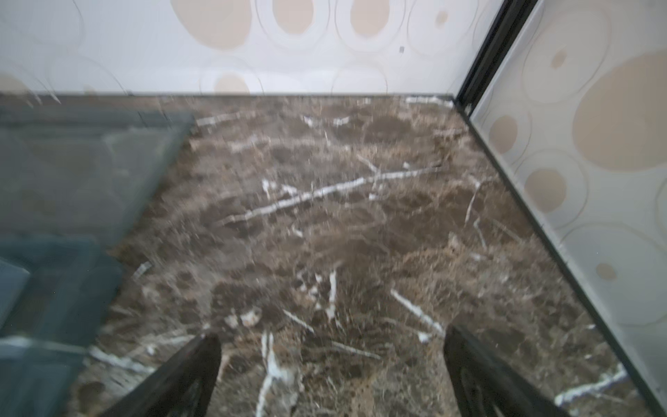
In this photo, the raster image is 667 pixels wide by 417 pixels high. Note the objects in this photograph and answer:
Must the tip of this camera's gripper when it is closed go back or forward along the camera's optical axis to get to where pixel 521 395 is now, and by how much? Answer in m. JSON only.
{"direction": "back", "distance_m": 0.034}

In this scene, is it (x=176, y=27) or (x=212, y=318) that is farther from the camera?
(x=176, y=27)

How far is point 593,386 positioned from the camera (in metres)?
0.183

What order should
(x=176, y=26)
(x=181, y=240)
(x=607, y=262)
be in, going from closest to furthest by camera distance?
(x=181, y=240)
(x=607, y=262)
(x=176, y=26)

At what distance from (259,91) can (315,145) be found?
0.590 feet

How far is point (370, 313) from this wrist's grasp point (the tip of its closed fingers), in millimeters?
119

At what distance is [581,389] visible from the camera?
0.182 m

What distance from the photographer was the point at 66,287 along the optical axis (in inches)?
5.97

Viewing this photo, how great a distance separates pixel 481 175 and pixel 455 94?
0.709 feet

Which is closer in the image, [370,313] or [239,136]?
[370,313]

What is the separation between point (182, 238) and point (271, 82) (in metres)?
0.291

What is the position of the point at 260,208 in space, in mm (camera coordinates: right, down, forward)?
(-80, 3, 255)

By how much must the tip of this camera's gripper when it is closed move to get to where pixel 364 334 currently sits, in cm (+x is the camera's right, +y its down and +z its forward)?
(2.6, 4.8, 9.9)

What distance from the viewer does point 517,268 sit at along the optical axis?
9.25 inches

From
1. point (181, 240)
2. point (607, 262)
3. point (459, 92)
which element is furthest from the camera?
point (459, 92)

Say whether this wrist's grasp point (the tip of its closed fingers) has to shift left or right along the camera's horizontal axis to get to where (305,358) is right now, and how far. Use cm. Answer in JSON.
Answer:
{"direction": "left", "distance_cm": 2.1}

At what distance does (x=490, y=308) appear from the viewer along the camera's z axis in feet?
0.695

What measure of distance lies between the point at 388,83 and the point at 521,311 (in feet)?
1.215

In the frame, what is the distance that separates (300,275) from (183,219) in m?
0.134

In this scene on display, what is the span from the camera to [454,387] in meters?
0.087

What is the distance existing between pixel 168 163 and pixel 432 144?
1.108ft

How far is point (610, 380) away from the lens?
0.186 meters

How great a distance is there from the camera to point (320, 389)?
17.2 centimetres

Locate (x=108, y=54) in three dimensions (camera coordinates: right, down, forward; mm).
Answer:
(-337, -212, 350)

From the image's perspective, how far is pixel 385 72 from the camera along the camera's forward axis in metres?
0.410

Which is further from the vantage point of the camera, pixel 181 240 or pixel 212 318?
pixel 181 240

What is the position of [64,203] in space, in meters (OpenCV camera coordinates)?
(-0.279, -0.002, 0.242)
